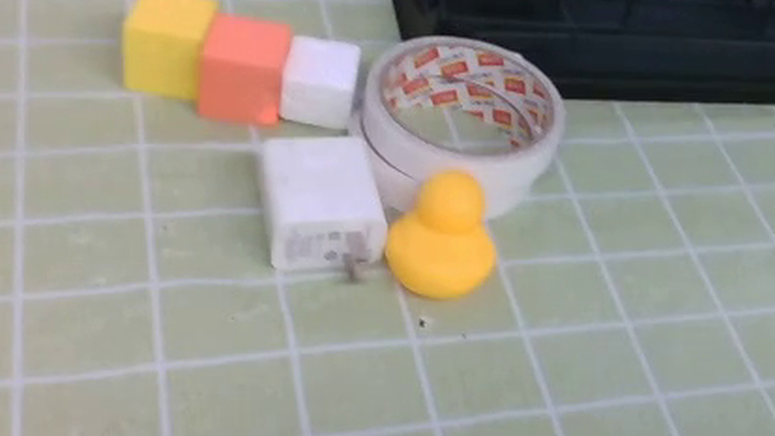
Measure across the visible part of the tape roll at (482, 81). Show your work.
Actual size ≈ 9.6 cm
Opposite edges: (353, 117), (562, 135)
Size in the image = sqrt((562 - 353)^2 + (135 - 117)^2) = 210 px
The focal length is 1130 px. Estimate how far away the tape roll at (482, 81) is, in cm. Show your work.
Distance = focal length * actual size / size in the image = 1130 * 9.6 / 210 = 51.7 cm
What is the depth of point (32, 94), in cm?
51.2
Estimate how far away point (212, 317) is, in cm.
44.6
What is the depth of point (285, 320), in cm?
45.3
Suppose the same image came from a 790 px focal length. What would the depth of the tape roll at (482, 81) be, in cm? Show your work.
Distance = focal length * actual size / size in the image = 790 * 9.6 / 210 = 36.1 cm
